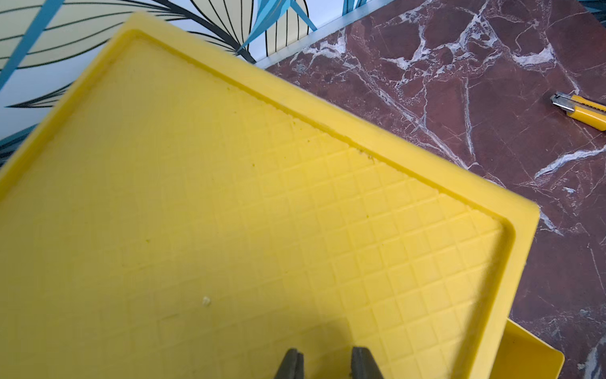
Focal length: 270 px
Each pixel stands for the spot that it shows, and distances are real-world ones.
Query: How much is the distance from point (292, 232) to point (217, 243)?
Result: 3.0 centimetres
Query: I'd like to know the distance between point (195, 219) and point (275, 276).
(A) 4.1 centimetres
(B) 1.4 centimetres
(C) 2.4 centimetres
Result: A
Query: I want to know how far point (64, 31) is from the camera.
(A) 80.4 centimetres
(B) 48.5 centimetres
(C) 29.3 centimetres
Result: C
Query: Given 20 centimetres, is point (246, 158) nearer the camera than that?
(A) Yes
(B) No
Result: A
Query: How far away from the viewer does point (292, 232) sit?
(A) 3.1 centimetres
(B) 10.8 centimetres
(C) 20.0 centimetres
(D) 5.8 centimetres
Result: B
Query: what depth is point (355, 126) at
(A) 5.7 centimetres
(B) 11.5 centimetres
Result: B
